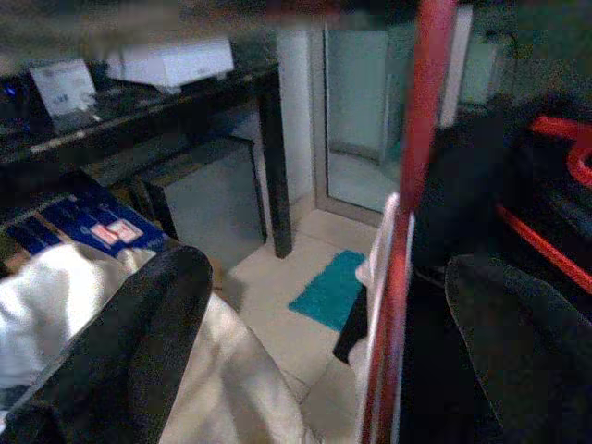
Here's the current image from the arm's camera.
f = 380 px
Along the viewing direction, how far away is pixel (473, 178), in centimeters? around 21 cm
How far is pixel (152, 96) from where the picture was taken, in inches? around 31 in
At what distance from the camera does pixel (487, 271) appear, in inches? around 3 in
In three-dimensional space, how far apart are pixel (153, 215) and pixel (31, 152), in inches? around 18 in
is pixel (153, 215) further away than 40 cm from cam yep
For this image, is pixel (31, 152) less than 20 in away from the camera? nope
